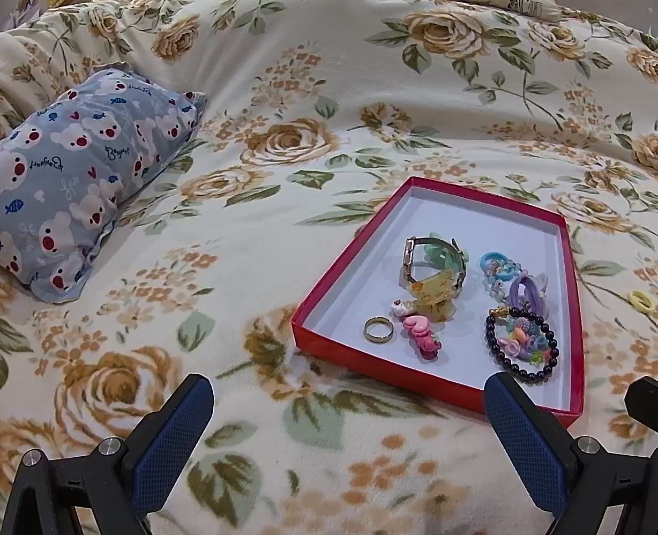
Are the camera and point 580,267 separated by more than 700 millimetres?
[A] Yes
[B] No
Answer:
B
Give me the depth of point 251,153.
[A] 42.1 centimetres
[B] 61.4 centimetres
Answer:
B
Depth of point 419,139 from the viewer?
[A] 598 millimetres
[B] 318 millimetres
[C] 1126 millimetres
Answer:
A
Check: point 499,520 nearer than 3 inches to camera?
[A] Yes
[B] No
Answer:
B
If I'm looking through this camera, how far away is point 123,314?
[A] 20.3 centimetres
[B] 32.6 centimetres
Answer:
B
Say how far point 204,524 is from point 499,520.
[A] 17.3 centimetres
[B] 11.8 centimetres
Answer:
A
